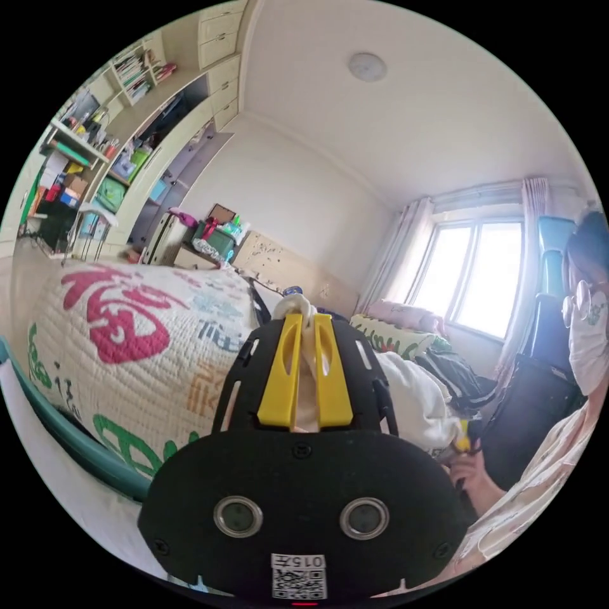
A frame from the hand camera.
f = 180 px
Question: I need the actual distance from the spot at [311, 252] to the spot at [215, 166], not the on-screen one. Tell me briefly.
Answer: About 2.30 meters apart.

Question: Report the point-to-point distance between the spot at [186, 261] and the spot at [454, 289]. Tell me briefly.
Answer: I get 3.64 meters.

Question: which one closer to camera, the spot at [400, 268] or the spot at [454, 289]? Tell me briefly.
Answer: Closer: the spot at [454, 289]

